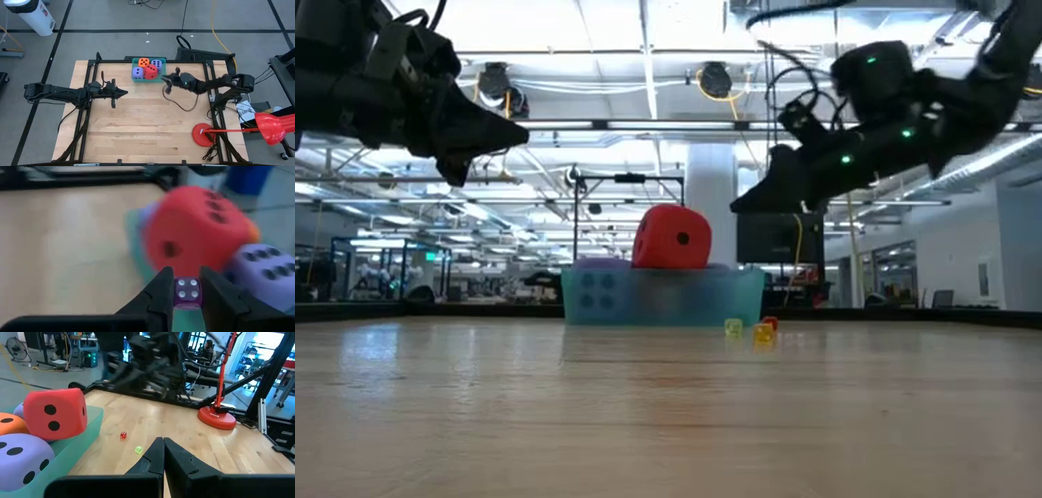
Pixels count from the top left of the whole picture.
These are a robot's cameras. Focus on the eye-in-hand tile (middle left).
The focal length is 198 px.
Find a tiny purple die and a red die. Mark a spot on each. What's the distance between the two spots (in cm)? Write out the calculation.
Tiny purple die: at (186, 291), depth ≈ 9.6 cm
Red die: at (196, 230), depth ≈ 16.2 cm
Difference in the image plane ≈ 3.7 cm
Depth difference = 16.2 − 9.6 = 6.6 cm
Straight-line distance = √(difference in the image plane² + depth difference²) = √(3.7² + 6.6²) = 7.6 cm
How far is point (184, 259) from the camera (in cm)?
17.6
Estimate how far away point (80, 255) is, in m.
0.32
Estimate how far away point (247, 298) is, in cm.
6.8
